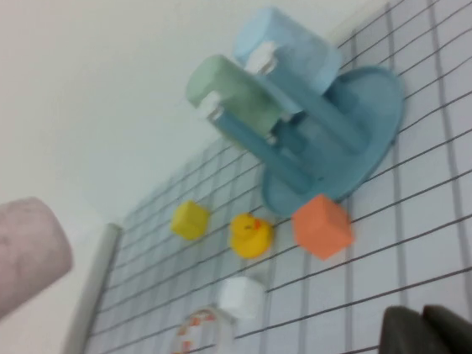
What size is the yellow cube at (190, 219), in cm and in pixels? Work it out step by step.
Actual span ≈ 4.2 cm
Edge pixels: (182, 236), (198, 205)
Apparent span = √((198 − 182)² + (236 − 205)²) = 35 px
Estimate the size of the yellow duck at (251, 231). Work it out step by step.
Actual span ≈ 4.0 cm
Edge pixels: (251, 215), (251, 257)
Apparent span = 257 − 215 = 42 px
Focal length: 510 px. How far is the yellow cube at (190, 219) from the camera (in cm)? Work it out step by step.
Depth = focal length × actual span / apparent span = 510 × 4.2 / 35 = 61.2 cm
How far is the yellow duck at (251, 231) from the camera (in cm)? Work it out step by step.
Depth = focal length × actual span / apparent span = 510 × 4.0 / 42 = 48.6 cm
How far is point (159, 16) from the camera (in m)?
0.590
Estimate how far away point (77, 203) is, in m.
0.888
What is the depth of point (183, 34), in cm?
60.2
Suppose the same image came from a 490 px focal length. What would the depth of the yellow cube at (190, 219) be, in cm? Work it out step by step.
Depth = focal length × actual span / apparent span = 490 × 4.2 / 35 = 58.8 cm
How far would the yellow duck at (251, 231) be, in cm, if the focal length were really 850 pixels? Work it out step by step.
Depth = focal length × actual span / apparent span = 850 × 4.0 / 42 = 81.0 cm
